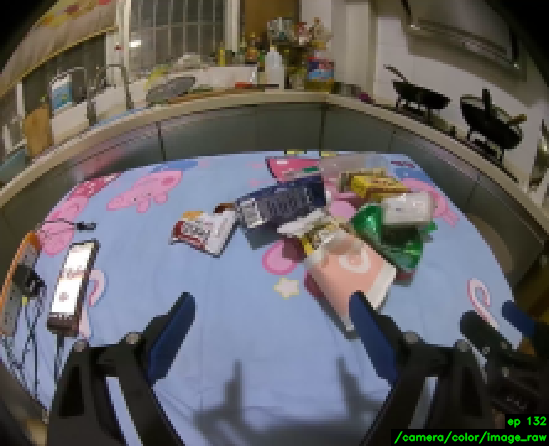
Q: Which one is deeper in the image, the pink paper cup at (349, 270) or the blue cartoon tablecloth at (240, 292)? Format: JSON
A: {"result": "blue cartoon tablecloth"}
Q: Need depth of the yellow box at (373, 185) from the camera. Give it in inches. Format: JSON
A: {"result_in": 11.4}
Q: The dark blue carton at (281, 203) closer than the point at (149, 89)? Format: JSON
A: {"result": true}
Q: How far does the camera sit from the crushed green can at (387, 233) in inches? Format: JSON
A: {"result_in": 8.3}
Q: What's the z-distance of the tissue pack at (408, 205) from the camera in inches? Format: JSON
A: {"result_in": 7.6}
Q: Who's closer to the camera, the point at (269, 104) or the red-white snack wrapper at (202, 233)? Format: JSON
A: {"result": "red-white snack wrapper at (202, 233)"}
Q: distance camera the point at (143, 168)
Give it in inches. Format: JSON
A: {"result_in": 18.5}
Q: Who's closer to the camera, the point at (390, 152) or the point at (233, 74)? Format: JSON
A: {"result": "point at (390, 152)"}
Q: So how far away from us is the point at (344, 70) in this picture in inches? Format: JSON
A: {"result_in": 39.9}
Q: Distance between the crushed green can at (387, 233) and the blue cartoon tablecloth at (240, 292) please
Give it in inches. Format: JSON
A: {"result_in": 7.0}
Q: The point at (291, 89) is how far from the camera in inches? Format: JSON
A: {"result_in": 38.3}
